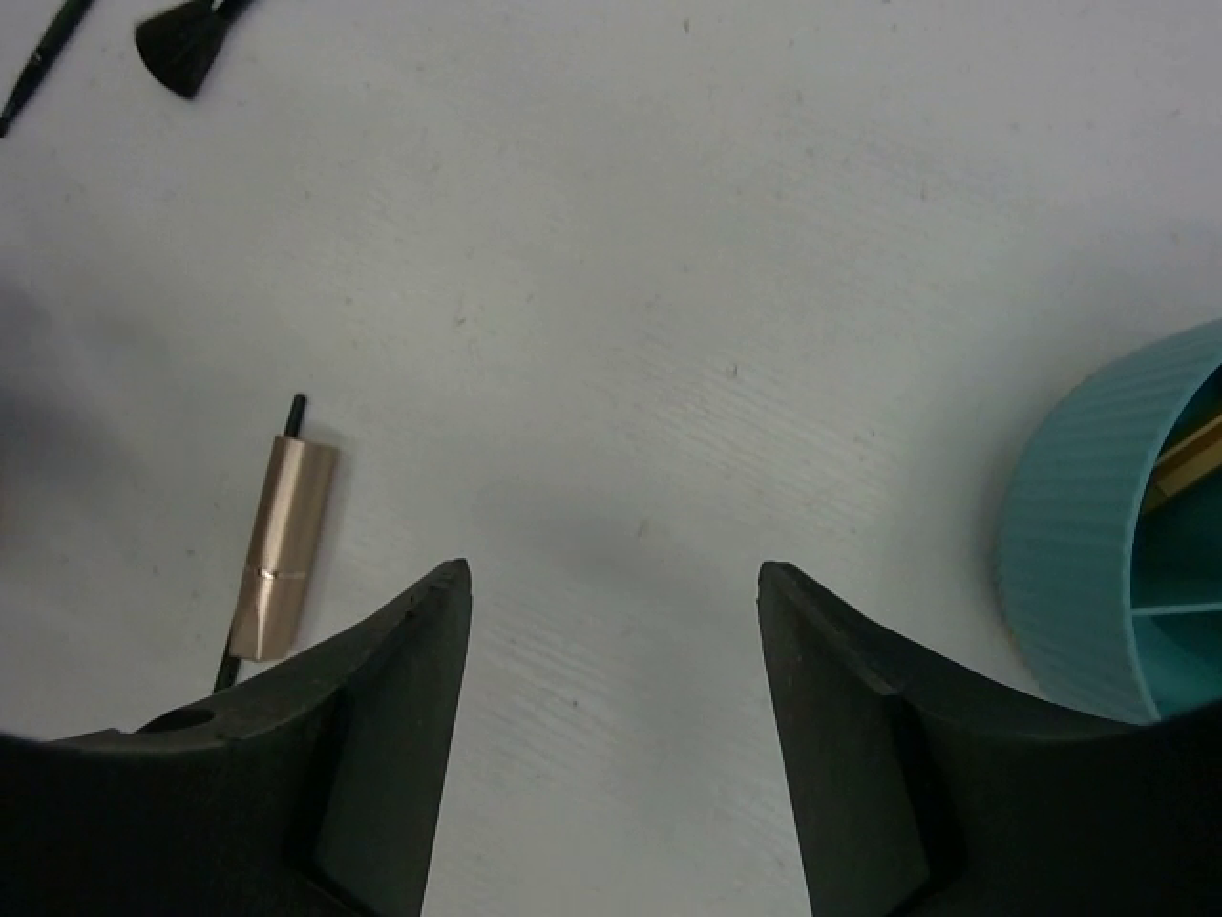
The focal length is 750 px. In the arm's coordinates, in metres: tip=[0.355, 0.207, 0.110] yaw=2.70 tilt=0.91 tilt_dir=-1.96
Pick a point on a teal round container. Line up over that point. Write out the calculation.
Teal round container: at (1110, 593)
Spot straight below the gripper: (637, 551)
Error right in the image ≈ 0.117 m
Error up in the image ≈ -0.008 m
Image right, in the arm's axes = (cos(yaw), sin(yaw)) = (cos(2.70), sin(2.70)) = (-0.904, 0.427)
Image up, in the arm's axes = (-sin(yaw), cos(yaw)) = (-0.427, -0.904)
Move = error right × image right + error up × image up = 0.117 × (-0.904, 0.427) + (-0.008) × (-0.427, -0.904) = (-0.102, 0.057) m
Target = tip + move = (0.355, 0.207) + (-0.102, 0.057) = (0.253, 0.264) m
Length of the move = √((-0.102)² + 0.057²) = 0.117 m
Already lined up (within 0.02 m)? 0.117 ≥ 0.02, so no
